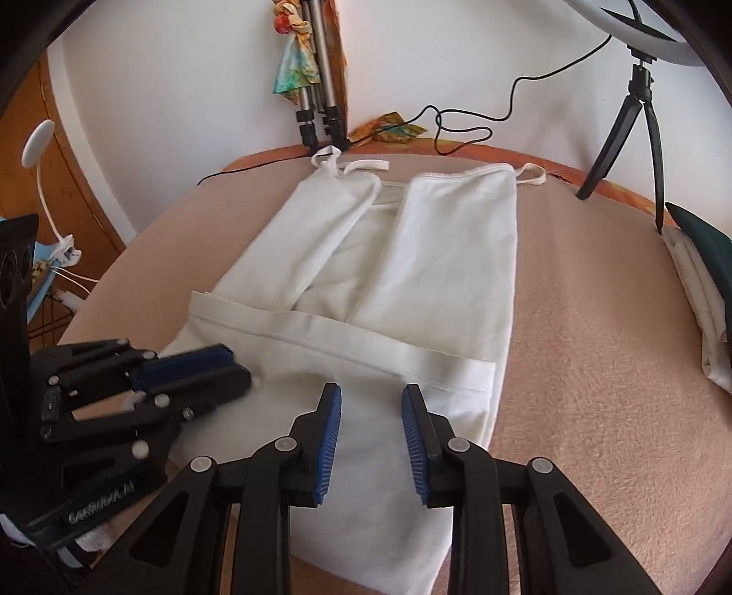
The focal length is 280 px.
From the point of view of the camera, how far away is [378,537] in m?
0.09

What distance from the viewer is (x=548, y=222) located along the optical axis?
19.8 centimetres

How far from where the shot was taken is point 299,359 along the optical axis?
133 mm

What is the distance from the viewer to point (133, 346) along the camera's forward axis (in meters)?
0.18

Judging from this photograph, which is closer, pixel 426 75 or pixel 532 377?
pixel 532 377

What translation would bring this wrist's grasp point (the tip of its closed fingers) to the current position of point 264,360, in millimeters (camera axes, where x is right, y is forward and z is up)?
(-56, 9, 13)

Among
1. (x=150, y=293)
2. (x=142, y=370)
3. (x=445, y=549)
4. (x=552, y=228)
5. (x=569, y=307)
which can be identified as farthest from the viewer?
(x=150, y=293)

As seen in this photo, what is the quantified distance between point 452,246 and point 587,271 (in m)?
0.11

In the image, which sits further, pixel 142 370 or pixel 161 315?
pixel 161 315

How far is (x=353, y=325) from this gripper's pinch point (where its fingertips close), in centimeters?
3.7

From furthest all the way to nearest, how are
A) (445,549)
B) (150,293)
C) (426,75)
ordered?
(426,75)
(150,293)
(445,549)

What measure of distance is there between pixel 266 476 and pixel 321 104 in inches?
17.46

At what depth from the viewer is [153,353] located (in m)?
0.11

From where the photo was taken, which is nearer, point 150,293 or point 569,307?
point 569,307

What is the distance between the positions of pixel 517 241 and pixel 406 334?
118 mm

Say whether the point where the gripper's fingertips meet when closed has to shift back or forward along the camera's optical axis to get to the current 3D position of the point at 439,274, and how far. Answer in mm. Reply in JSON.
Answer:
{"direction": "forward", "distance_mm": 36}

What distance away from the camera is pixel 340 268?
0.596ft

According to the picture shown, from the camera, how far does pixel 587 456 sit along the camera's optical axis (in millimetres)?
90

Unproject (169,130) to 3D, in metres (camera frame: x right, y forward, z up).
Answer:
(-0.547, 0.497, 0.505)

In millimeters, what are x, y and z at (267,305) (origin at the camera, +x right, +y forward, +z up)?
(-64, 169, 6)

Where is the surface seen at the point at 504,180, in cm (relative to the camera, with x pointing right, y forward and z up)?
(11.7, 20.6, 11.7)

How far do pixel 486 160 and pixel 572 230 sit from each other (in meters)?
0.16

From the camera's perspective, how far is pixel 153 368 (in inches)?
4.10

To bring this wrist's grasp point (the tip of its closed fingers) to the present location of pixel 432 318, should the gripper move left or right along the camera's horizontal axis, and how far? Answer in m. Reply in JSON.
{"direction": "right", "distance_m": 0.032}

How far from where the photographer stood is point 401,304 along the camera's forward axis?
0.15 metres

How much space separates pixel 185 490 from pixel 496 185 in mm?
267

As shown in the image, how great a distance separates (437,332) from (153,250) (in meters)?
0.37
